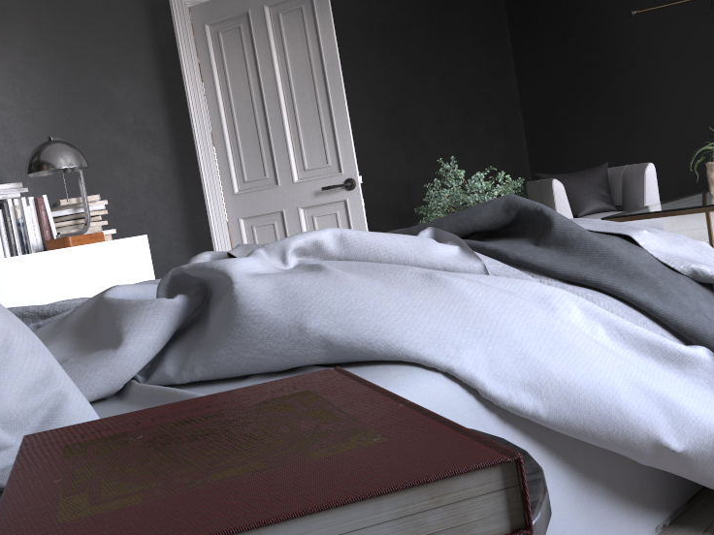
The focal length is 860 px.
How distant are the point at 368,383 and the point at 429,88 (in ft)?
24.0

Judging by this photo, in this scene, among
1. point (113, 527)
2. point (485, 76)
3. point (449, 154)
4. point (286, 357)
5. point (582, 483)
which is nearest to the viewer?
point (113, 527)

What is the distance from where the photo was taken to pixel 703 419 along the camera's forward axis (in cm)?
164

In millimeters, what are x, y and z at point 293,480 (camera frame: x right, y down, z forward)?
(-35, 116, 467)

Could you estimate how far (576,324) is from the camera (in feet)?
5.46

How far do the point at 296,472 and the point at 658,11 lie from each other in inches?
321

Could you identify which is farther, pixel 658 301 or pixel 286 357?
pixel 658 301

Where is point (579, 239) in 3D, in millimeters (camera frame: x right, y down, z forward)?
(497, -62, 1934)

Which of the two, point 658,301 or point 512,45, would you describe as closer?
point 658,301

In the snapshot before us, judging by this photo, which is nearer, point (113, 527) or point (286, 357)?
point (113, 527)

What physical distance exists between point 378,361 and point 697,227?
279 inches

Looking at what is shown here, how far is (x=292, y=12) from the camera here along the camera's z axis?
18.2 ft

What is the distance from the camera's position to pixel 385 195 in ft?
23.8

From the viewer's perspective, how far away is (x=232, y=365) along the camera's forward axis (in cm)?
148

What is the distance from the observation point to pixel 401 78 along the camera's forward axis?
7502 millimetres

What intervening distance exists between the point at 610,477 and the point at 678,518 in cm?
36

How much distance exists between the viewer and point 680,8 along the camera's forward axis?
7.65 metres

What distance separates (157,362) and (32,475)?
40.1 inches

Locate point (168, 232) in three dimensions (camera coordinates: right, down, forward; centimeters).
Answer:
(-124, -23, 563)

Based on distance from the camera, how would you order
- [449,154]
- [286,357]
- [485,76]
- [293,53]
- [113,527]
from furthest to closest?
[485,76], [449,154], [293,53], [286,357], [113,527]

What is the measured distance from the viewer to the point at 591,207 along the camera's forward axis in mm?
6611

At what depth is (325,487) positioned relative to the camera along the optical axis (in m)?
0.45

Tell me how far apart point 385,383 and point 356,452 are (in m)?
0.88
